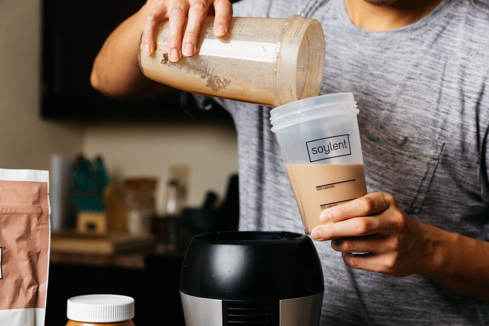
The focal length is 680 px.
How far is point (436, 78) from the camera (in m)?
1.050
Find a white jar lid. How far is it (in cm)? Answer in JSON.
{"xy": [100, 308], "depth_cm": 69.5}
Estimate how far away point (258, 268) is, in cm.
71.1
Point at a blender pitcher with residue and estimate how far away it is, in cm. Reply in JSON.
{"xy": [246, 61], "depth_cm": 83.8}
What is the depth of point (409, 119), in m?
1.065
